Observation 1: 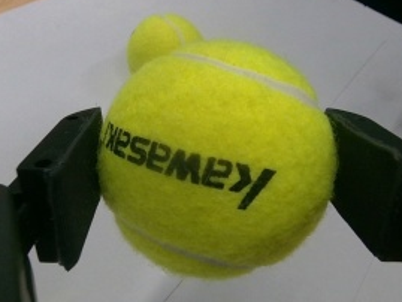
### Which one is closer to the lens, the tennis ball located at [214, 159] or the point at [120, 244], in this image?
the tennis ball located at [214, 159]

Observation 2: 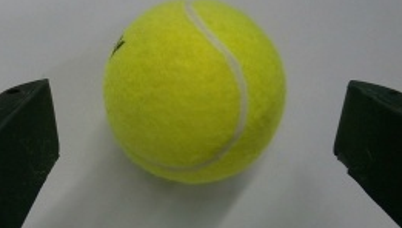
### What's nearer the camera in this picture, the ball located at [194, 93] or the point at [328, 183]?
Pretty sure it's the ball located at [194, 93].

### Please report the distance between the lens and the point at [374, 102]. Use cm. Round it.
About 9 cm.

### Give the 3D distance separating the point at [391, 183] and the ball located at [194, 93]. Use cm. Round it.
It comes to 5 cm.

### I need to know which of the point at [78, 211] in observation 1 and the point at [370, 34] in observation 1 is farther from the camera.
The point at [370, 34] in observation 1 is deeper.

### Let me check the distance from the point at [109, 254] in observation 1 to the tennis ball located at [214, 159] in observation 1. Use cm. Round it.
That's roughly 15 cm.

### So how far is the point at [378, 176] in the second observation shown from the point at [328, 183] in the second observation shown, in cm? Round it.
~8 cm

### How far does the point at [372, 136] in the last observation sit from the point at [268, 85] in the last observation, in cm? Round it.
I get 3 cm.

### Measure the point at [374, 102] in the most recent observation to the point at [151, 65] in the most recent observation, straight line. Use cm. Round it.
The distance is about 6 cm.

